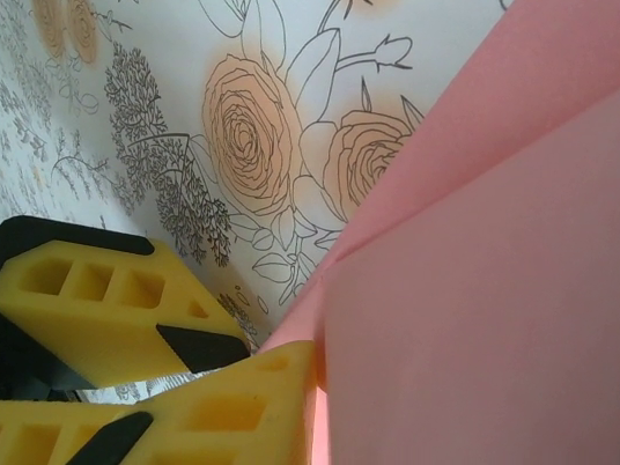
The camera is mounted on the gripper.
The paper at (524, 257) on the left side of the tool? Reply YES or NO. NO
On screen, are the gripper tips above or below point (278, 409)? above
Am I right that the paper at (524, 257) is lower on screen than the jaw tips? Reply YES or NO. NO
